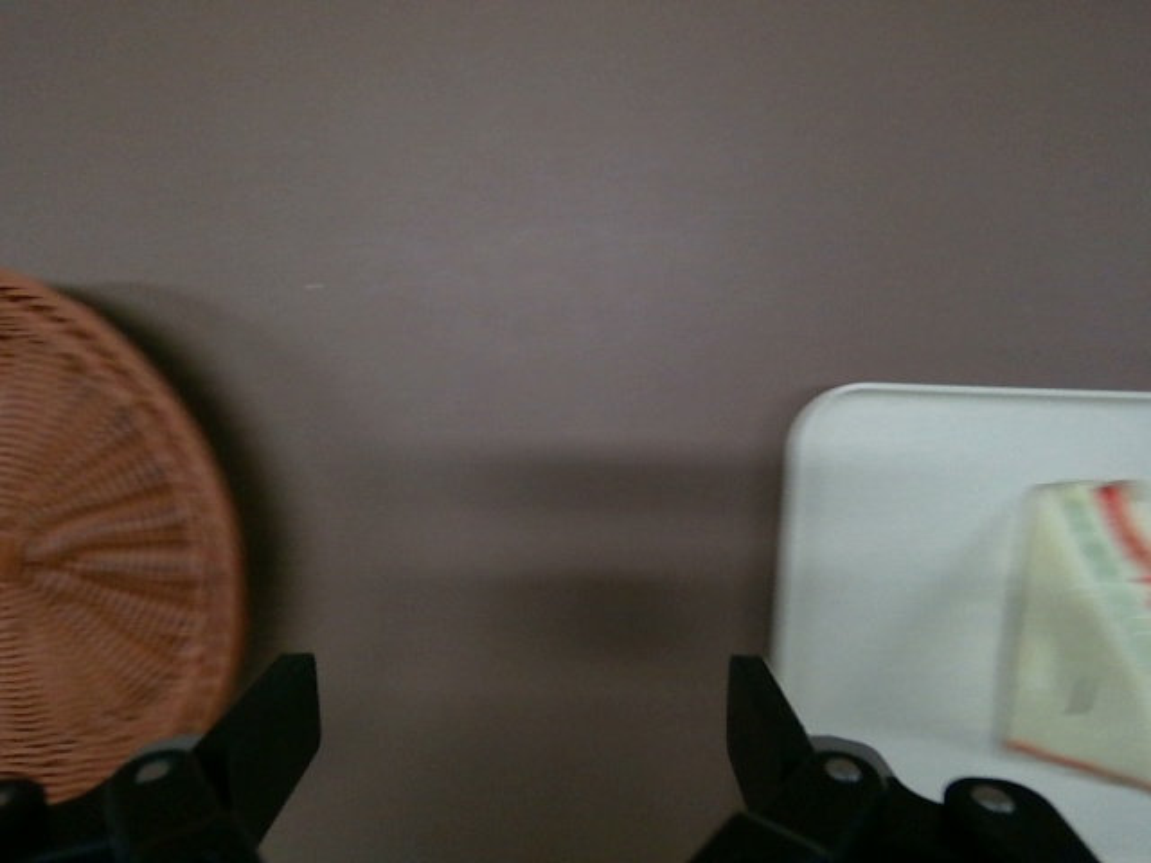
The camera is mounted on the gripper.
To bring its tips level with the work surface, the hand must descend 20 cm.
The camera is 35 cm above the work surface.
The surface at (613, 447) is 0 cm above the work surface.
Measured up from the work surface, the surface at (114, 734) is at 2 cm.
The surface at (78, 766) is 2 cm above the work surface.
